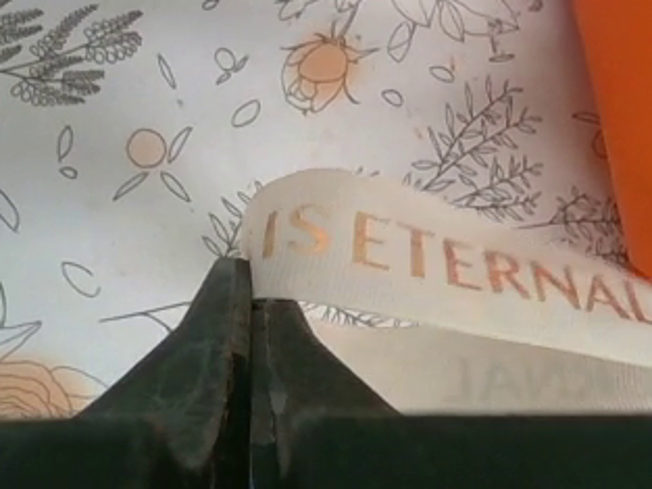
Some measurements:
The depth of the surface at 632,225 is 0.206 m.
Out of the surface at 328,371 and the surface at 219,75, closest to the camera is the surface at 328,371.
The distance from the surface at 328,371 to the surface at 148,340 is 0.109 m.
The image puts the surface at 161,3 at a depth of 0.183 m.
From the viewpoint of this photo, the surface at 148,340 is 0.195 m away.
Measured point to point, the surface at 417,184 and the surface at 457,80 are 0.030 m apart.
